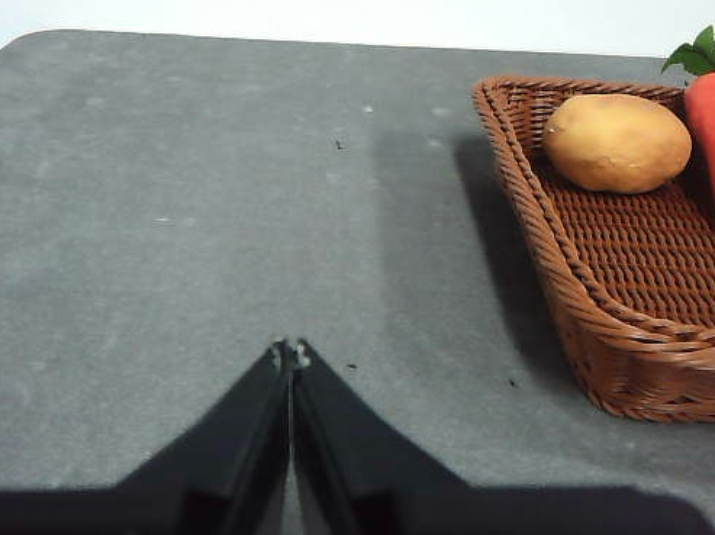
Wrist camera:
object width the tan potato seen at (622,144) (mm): 61
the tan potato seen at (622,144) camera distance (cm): 39.2
